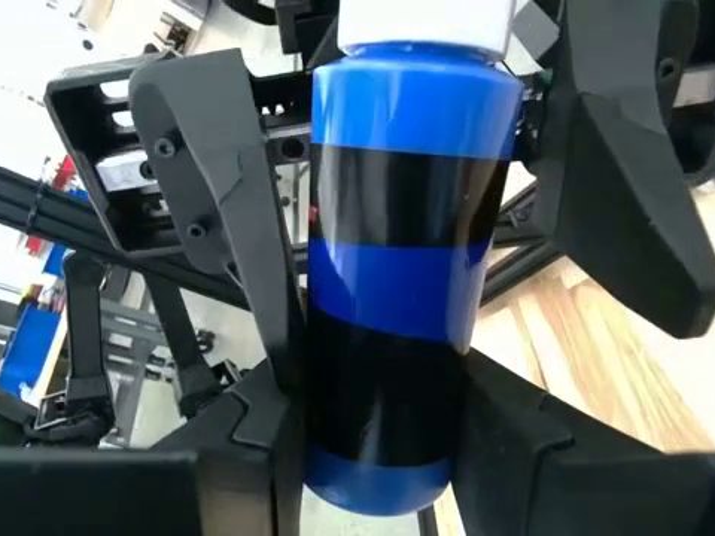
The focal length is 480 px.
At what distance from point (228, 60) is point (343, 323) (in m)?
0.064

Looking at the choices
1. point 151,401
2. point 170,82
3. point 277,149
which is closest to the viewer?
point 170,82

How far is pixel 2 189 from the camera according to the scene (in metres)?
0.324

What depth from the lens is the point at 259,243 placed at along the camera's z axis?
0.274 ft

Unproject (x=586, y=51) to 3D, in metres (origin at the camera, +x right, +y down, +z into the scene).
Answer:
(0.046, -0.044, 0.100)

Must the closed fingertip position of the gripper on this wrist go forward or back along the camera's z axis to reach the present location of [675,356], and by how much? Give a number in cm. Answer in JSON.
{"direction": "forward", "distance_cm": 22.3}

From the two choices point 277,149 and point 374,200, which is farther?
point 277,149

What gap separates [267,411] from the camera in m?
0.068

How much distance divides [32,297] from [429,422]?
3728 mm

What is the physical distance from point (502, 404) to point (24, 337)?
3189 mm

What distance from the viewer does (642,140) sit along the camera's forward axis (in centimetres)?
8.5

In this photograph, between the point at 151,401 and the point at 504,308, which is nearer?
the point at 504,308

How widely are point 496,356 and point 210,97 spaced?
39.6cm

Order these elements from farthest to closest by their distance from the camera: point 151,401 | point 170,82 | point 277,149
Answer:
point 151,401, point 277,149, point 170,82

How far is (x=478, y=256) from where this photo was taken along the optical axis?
0.084 meters

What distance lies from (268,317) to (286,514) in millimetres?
32

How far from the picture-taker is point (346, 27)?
7.8 cm

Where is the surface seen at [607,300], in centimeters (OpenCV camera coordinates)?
(19.1, 2.5, 38.3)

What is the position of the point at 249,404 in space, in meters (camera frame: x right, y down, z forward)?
(-0.016, 0.020, 0.070)

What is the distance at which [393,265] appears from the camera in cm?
7.9

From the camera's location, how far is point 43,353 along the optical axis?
2.606 meters

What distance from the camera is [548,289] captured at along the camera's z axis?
427 mm

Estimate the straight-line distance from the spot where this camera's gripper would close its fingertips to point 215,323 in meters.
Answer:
3.629

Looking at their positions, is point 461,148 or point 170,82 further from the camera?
point 170,82

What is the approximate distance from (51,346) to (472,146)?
10.294 ft

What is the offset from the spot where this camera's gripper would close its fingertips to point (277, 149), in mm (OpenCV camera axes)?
(-25, -51, 19)

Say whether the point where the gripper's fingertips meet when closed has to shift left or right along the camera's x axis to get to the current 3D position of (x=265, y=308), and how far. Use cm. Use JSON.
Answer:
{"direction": "left", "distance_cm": 1.9}
